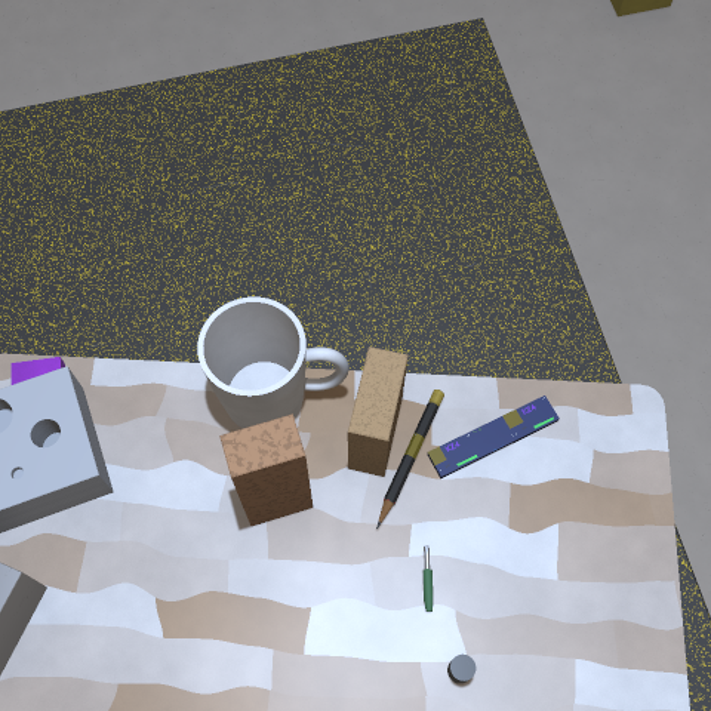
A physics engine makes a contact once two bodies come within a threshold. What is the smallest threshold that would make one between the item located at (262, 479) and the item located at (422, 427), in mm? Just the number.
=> 51
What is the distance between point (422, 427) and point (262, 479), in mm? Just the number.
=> 169
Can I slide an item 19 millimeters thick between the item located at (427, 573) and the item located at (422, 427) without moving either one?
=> Yep.
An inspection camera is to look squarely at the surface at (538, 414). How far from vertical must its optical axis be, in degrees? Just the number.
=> 0
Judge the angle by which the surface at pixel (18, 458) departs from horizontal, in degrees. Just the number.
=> 0
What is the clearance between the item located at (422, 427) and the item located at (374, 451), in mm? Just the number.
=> 7
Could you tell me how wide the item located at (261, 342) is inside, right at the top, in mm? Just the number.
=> 69
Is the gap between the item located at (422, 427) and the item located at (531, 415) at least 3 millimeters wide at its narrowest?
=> Yep.
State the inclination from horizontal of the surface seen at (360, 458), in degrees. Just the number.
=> 90
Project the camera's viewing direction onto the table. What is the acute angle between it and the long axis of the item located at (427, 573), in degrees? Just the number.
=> 1
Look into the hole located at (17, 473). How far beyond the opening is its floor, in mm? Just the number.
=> 6
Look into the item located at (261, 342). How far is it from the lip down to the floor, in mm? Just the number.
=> 96
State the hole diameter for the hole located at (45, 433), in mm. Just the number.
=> 23
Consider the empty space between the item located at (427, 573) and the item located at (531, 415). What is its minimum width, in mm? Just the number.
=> 54
